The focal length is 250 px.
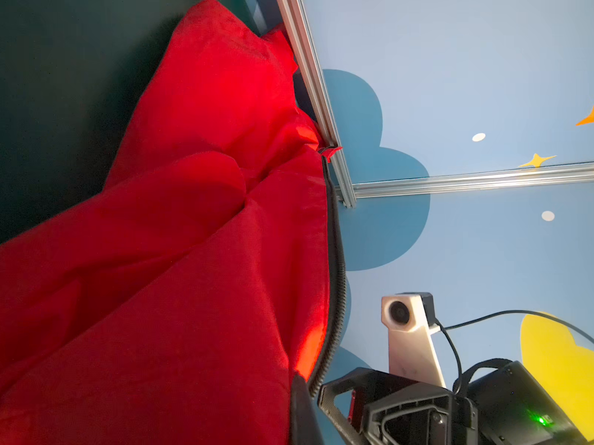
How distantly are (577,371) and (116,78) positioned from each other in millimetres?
917

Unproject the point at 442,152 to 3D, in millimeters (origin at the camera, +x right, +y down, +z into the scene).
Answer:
(378, -167, 690)

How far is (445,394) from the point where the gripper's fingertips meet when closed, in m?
0.169

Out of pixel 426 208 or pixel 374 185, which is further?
pixel 374 185

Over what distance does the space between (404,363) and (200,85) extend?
11.74 inches

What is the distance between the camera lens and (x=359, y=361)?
67.6 centimetres

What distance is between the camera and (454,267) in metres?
0.691

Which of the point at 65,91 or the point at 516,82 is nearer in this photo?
the point at 65,91

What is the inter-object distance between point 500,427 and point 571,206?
2.304 feet

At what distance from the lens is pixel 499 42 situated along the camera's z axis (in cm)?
45.1

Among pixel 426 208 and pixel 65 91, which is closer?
pixel 65 91

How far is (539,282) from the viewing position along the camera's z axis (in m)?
0.620

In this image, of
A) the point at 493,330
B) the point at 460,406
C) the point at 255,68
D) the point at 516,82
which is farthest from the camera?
the point at 493,330

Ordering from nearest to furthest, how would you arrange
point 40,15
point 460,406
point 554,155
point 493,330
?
point 40,15
point 460,406
point 493,330
point 554,155

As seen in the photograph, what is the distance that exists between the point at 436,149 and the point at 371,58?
0.314 metres

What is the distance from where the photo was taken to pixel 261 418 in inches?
2.80

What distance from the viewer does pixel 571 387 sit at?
532 mm

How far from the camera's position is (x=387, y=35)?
1.490 feet

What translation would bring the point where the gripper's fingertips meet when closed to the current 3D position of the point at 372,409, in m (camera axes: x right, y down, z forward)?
(0.064, 0.075, 0.094)

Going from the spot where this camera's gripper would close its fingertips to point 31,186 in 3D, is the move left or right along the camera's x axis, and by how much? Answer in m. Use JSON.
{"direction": "left", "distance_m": 0.168}

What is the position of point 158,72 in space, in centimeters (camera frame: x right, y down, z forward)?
(-11.2, -11.1, 20.4)

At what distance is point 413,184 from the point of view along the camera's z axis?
0.784 meters

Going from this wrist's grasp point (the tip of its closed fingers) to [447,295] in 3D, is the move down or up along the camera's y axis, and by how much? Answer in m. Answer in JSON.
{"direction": "down", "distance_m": 0.126}

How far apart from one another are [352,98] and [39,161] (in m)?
0.545

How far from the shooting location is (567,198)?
0.667 metres

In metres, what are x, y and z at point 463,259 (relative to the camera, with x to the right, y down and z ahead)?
(0.447, 0.097, 0.692)

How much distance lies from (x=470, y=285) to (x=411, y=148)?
0.367m
